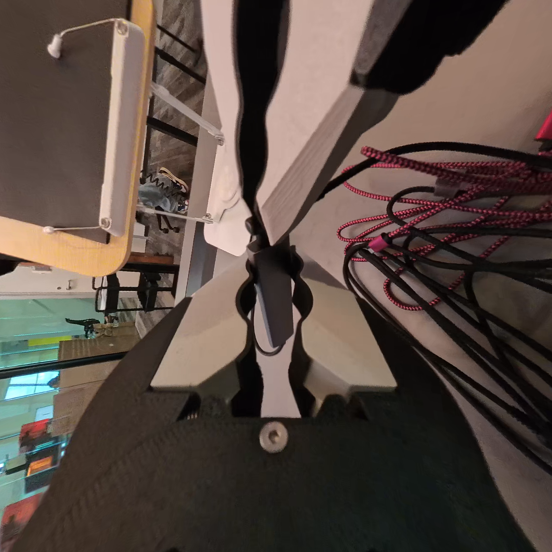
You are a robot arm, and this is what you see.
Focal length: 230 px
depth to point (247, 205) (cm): 9.6
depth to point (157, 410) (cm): 5.7
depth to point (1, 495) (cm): 346.1
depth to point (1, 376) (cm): 120.0
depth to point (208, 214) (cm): 41.7
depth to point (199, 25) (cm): 7.2
